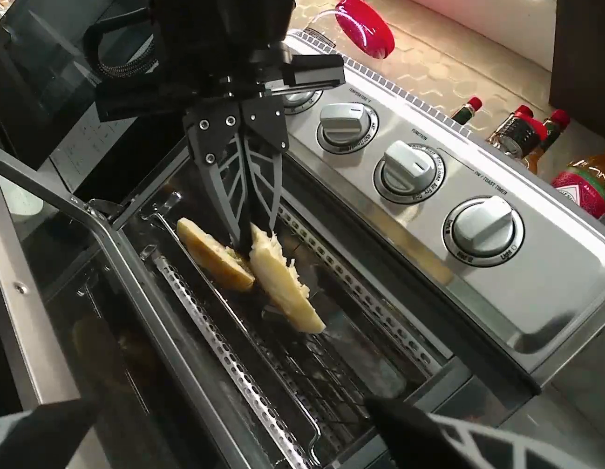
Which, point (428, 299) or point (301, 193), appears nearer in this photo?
point (428, 299)

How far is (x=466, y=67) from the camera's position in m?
0.792

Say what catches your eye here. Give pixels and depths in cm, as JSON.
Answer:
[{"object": "rack", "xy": [294, 351], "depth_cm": 35.7}]

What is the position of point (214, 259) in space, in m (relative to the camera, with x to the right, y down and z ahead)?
(-0.078, 0.021, 0.407)

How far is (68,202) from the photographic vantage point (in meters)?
0.423

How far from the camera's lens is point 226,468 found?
1.016ft

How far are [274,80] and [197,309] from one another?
0.707 feet

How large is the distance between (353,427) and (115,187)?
357 mm

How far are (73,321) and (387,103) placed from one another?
13.21 inches

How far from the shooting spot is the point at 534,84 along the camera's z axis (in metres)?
0.734

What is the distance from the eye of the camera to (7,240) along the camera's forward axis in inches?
10.30

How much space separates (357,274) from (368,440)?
12.4 cm

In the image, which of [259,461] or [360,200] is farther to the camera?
[360,200]

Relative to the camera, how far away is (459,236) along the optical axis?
0.311 metres

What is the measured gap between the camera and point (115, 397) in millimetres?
350

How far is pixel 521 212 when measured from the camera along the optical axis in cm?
30.9

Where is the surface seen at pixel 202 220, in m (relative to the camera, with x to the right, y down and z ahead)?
(-0.096, -0.017, 0.439)

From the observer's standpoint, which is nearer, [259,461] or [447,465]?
[447,465]
